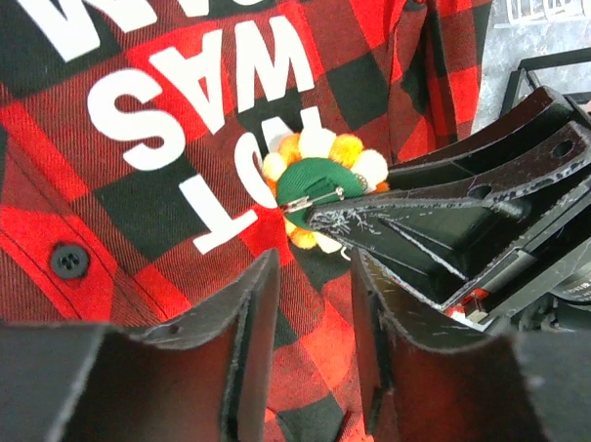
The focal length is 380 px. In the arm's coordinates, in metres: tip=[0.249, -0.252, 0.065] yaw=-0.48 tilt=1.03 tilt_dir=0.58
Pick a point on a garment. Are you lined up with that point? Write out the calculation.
Garment: pixel (144, 96)
Where the gripper would land if lowered vertically: (256, 246)
Offset right in the picture ≈ -0.050 m
Offset up in the picture ≈ 0.064 m
Picture right, in the arm's axes = (cos(yaw), sin(yaw)) = (cos(-0.48), sin(-0.48)) = (0.887, -0.462)
Picture up, in the arm's axes = (-sin(yaw), cos(yaw)) = (0.462, 0.887)
Move = offset right · picture right + offset up · picture up = -0.050 · (0.887, -0.462) + 0.064 · (0.462, 0.887) = (-0.015, 0.080) m
Goal = tip + move = (0.249, -0.252) + (-0.015, 0.080) = (0.234, -0.172) m
Distance to move = √((-0.015)² + 0.080²) = 0.081 m
Lined up (within 0.02 m)? 0.081 ≥ 0.02, so no
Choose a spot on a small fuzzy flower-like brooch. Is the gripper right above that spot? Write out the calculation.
Small fuzzy flower-like brooch: pixel (317, 168)
Where the gripper would land if lowered vertically: (256, 246)
Offset right in the picture ≈ 0.019 m
Offset up in the picture ≈ 0.037 m
Picture right, in the arm's axes = (cos(yaw), sin(yaw)) = (cos(-0.48), sin(-0.48)) = (0.887, -0.462)
Picture up, in the arm's axes = (-sin(yaw), cos(yaw)) = (0.462, 0.887)
Move = offset right · picture right + offset up · picture up = 0.019 · (0.887, -0.462) + 0.037 · (0.462, 0.887) = (0.034, 0.024) m
Goal = tip + move = (0.249, -0.252) + (0.034, 0.024) = (0.283, -0.228) m
Distance to move = √(0.034² + 0.024²) = 0.042 m
Lined up (within 0.02 m)? 0.042 ≥ 0.02, so no
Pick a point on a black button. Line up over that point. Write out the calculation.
Black button: pixel (70, 259)
Where the gripper would land if lowered vertically: (256, 246)
Offset right in the picture ≈ -0.075 m
Offset up in the picture ≈ 0.001 m
Picture right, in the arm's axes = (cos(yaw), sin(yaw)) = (cos(-0.48), sin(-0.48)) = (0.887, -0.462)
Picture up, in the arm's axes = (-sin(yaw), cos(yaw)) = (0.462, 0.887)
Move = offset right · picture right + offset up · picture up = -0.075 · (0.887, -0.462) + 0.001 · (0.462, 0.887) = (-0.066, 0.036) m
Goal = tip + move = (0.249, -0.252) + (-0.066, 0.036) = (0.183, -0.216) m
Distance to move = √((-0.066)² + 0.036²) = 0.075 m
Already lined up (within 0.02 m)? 0.075 ≥ 0.02, so no
